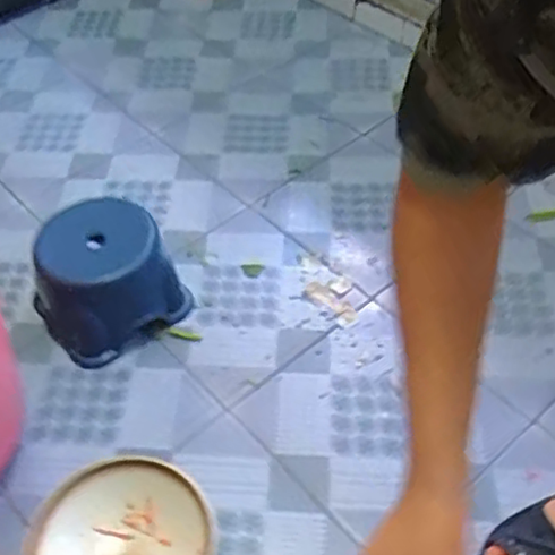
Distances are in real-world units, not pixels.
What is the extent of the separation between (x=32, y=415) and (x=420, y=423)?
0.706 meters

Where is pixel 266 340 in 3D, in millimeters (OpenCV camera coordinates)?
(-16, 94, 1122)

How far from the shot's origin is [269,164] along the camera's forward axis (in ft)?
4.616

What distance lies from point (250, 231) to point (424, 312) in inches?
31.98

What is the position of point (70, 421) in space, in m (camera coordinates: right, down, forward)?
(-0.290, 0.202, 1.038)

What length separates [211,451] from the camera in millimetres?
1014

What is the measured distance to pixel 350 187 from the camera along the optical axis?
1.340 metres

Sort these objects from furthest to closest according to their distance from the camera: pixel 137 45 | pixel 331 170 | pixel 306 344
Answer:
pixel 137 45, pixel 331 170, pixel 306 344

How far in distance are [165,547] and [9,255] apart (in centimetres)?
58.0

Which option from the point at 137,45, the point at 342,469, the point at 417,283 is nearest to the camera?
the point at 417,283

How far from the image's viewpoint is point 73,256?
104.0 centimetres

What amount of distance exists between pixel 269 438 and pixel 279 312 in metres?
0.219

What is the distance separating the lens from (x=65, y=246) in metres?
1.041

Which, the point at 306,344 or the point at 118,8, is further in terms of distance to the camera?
the point at 118,8

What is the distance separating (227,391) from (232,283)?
0.646 ft

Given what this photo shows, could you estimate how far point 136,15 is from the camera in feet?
5.888

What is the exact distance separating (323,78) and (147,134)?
40.1 cm

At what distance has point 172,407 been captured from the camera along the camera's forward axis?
41.62 inches

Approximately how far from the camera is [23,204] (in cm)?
132.7

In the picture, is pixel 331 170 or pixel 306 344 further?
pixel 331 170

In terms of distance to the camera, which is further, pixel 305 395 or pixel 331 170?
pixel 331 170

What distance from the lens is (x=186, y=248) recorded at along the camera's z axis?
1.244m

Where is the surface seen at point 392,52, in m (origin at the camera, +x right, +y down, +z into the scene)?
(0.253, -0.495, 1.629)
